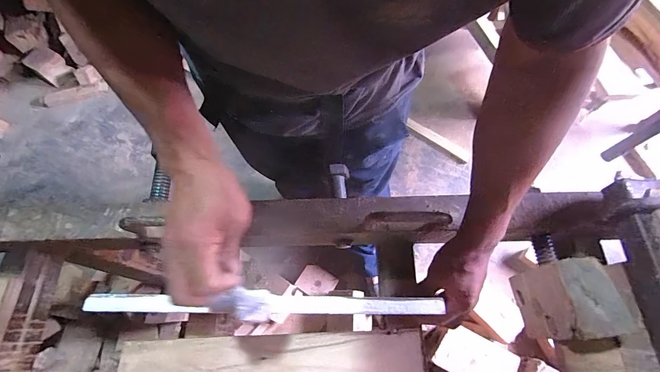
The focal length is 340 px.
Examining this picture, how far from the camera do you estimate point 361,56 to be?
0.996ft

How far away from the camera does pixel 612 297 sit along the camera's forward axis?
0.426m

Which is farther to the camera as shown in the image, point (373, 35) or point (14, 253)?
point (14, 253)

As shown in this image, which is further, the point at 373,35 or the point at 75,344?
the point at 75,344

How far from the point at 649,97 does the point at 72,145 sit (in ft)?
7.947

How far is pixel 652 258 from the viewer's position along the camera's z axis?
1.367 feet

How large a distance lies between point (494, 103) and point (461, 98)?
123.9 centimetres

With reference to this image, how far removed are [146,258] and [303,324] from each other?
51.8 centimetres

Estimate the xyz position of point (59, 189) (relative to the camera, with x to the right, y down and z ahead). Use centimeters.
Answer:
(-107.6, 1.5, 133.9)

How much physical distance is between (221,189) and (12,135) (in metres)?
1.679

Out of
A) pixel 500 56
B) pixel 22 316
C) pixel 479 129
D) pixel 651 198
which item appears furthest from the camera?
pixel 22 316

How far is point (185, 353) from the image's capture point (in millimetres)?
479

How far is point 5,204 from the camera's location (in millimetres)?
1287

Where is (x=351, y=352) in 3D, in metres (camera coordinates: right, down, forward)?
(0.030, 0.229, 0.463)

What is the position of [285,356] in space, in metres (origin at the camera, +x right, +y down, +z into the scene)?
(-0.061, 0.235, 0.465)

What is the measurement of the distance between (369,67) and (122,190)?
133.8cm

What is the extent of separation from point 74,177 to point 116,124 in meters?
0.272

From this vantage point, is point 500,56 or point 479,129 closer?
point 500,56

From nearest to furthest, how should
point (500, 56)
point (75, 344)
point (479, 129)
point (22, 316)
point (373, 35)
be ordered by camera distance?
point (373, 35) → point (500, 56) → point (479, 129) → point (22, 316) → point (75, 344)

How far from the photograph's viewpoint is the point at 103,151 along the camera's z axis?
1.427 m

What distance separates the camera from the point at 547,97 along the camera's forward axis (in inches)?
12.68

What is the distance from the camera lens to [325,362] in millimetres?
459

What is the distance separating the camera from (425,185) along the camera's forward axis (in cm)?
132.5
